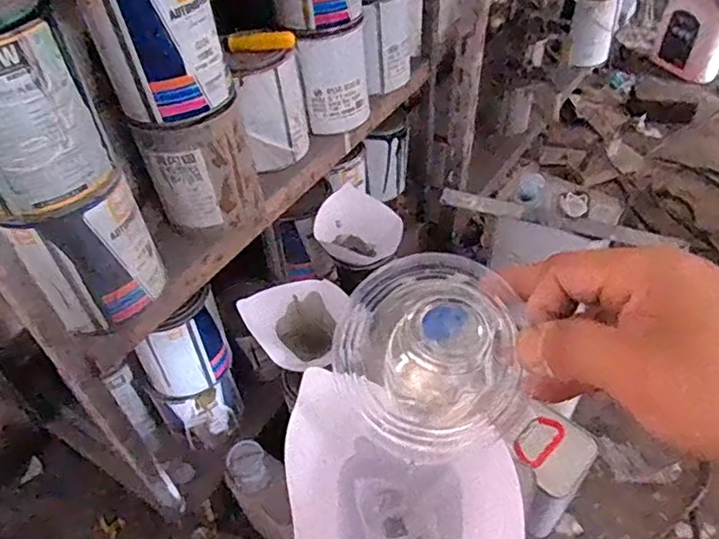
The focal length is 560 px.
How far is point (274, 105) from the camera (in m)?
0.61
